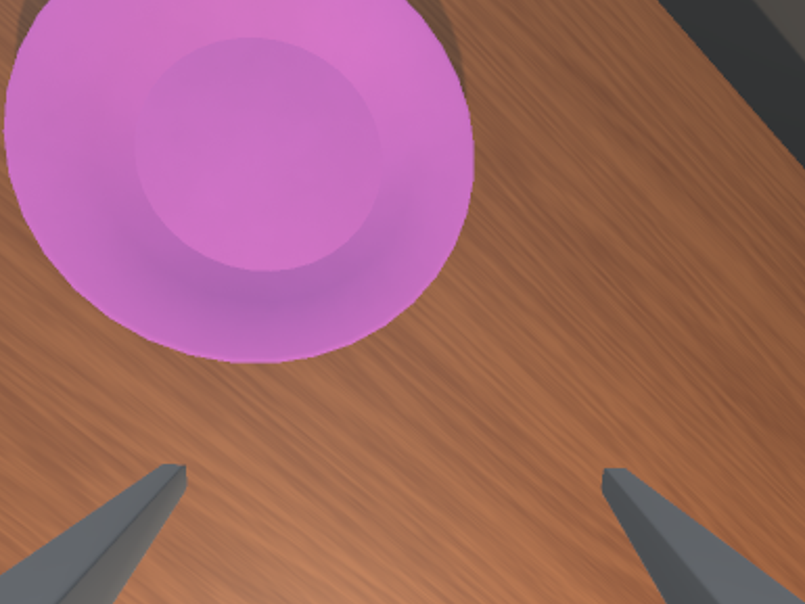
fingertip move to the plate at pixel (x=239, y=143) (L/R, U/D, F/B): 3.3 inches left, 3.7 inches up, 6.6 inches forward
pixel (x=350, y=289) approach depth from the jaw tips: 5.9 inches
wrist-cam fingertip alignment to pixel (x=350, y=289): 1.0 inches left, 0.8 inches up
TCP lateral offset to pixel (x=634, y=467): 5.6 inches right
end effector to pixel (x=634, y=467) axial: 6.8 inches
